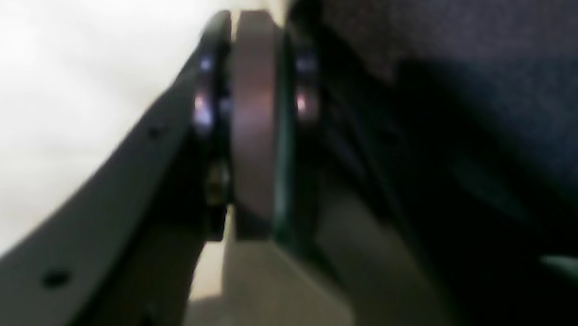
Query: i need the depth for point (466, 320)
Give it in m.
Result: 0.056 metres
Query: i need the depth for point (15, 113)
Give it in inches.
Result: 6.4 inches
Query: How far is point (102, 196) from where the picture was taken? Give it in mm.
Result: 72 millimetres
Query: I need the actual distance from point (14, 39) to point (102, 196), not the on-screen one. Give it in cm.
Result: 11.2 centimetres
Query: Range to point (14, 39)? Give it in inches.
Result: 6.2 inches
